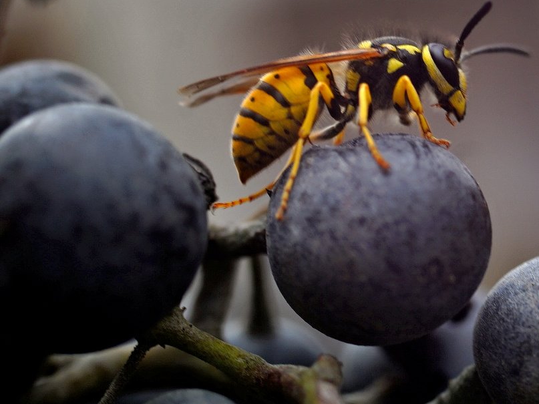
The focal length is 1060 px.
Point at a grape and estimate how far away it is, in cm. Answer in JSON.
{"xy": [379, 240], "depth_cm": 5.3}
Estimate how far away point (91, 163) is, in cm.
4.9
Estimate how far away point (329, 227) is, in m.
0.053
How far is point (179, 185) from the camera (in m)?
0.052
